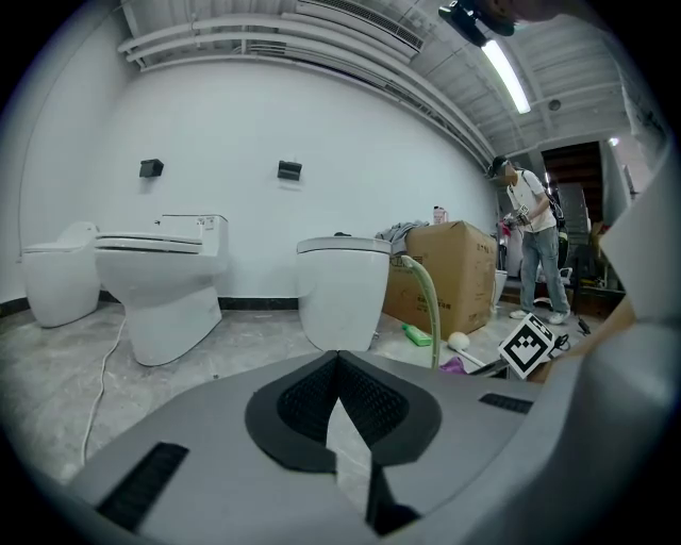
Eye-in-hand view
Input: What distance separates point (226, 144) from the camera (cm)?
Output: 88.4 cm
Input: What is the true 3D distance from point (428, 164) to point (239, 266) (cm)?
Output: 235.6 cm
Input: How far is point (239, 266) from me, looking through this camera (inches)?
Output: 41.3 in
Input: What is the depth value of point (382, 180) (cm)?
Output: 140.6 cm
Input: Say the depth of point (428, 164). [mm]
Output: 1637 mm
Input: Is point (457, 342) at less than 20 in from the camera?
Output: nope
